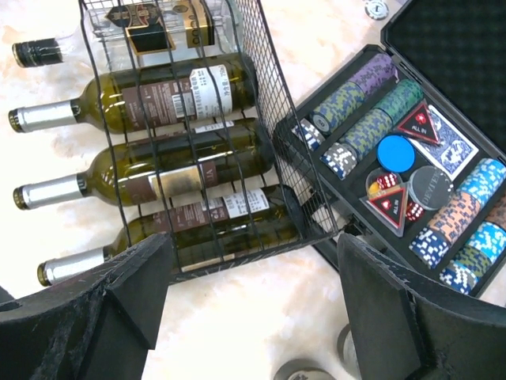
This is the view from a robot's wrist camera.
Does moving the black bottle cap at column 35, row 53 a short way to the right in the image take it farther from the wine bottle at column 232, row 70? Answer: no
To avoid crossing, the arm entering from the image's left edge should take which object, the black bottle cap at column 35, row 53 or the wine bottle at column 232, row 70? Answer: the black bottle cap
